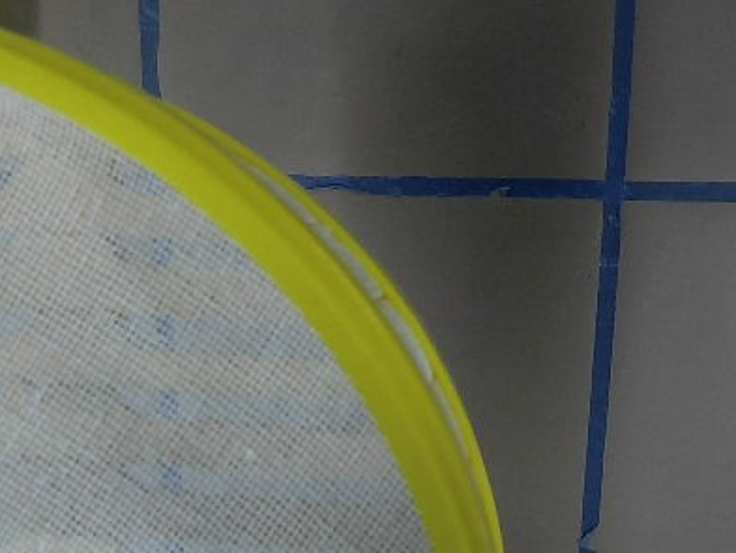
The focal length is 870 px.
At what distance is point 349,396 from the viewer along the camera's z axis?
0.149 metres

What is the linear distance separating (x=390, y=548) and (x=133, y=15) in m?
0.367

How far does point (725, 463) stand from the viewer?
47.1cm

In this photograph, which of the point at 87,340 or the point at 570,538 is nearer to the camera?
the point at 87,340

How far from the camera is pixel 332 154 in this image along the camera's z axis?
455 mm

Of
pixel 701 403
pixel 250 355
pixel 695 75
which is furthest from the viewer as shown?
pixel 701 403

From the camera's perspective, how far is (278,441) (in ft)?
0.506

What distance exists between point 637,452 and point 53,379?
38.3cm

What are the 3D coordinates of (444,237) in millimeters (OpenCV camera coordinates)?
(41, -21, 459)

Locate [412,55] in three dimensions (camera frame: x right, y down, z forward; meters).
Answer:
(0.023, -0.111, 0.444)

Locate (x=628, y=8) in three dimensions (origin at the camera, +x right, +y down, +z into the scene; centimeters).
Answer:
(12.9, -13.3, 43.4)

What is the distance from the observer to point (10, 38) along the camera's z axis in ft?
0.430

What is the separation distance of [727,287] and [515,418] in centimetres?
13.3

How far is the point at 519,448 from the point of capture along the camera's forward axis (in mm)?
477

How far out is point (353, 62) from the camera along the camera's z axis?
0.447 meters

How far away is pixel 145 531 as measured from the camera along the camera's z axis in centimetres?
16.0

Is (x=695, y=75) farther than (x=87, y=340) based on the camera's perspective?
Yes

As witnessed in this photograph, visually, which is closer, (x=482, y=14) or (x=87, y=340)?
(x=87, y=340)

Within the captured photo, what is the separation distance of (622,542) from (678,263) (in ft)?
0.533

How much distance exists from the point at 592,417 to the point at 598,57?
0.190 meters

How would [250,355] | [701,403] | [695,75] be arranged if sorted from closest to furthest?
[250,355] < [695,75] < [701,403]

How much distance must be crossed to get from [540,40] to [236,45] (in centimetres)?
15.2

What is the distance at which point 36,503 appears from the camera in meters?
0.162
